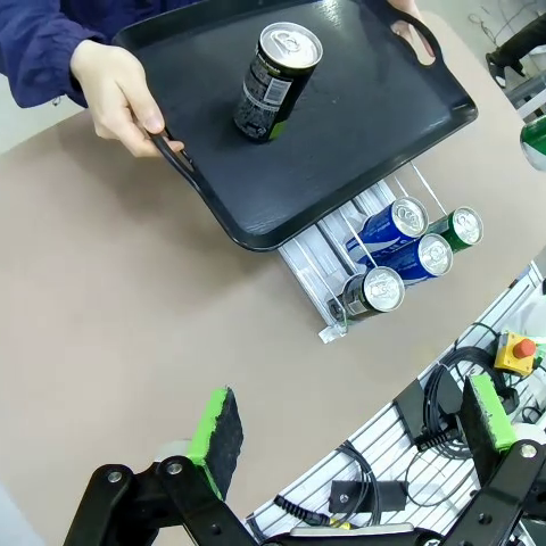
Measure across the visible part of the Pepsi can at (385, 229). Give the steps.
Physical size ≈ 5.0 cm
Opposite edges: (376, 215), (397, 248)
Size in pixels = √((397 - 376)² + (248 - 215)²) = 39 px
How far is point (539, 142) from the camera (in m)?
0.326
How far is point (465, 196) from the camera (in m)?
0.713
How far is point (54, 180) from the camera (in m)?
0.466
